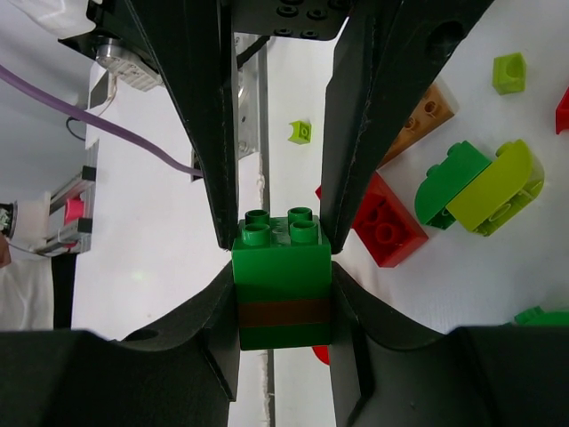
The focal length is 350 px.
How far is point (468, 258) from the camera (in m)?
0.205
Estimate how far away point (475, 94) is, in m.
0.212
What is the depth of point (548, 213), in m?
0.180
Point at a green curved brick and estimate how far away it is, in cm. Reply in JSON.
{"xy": [449, 177], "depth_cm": 18.8}
